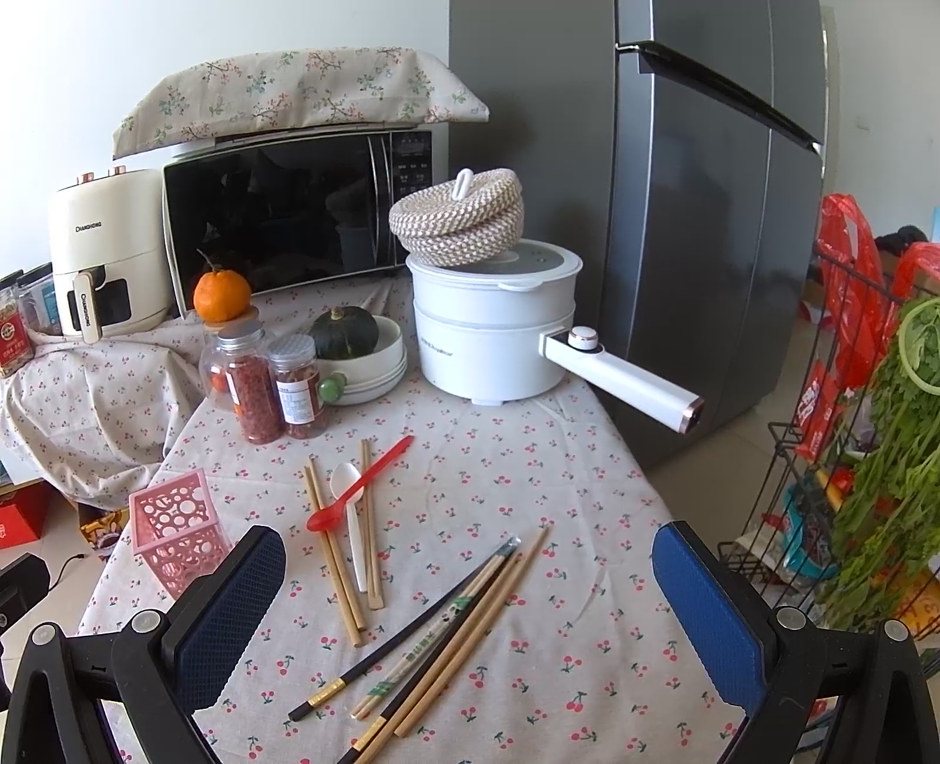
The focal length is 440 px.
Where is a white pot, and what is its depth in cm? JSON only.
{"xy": [527, 285], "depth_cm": 47.6}
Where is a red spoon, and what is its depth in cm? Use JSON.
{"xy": [331, 515], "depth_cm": 39.9}
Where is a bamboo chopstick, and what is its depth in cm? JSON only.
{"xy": [357, 640], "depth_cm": 29.4}
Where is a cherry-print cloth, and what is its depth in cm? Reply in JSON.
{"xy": [588, 667], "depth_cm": 27.6}
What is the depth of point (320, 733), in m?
0.225
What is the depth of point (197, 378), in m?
0.650
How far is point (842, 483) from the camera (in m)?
0.270
